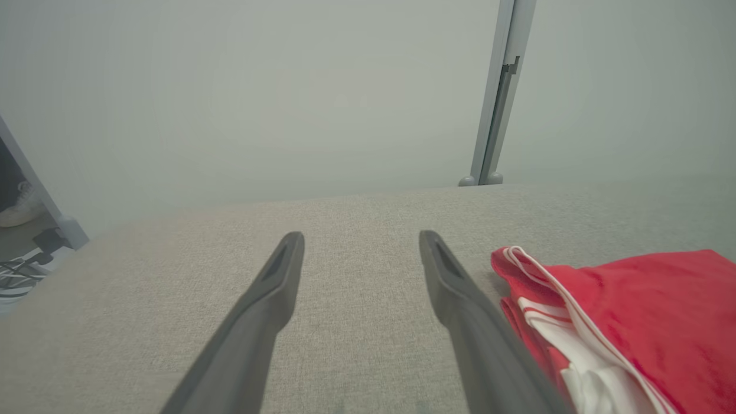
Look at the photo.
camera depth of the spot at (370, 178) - 68 centimeters
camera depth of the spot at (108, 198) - 61 centimeters
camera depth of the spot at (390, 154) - 66 centimeters
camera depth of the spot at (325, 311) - 22 centimeters
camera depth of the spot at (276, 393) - 17 centimeters
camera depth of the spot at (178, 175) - 61 centimeters
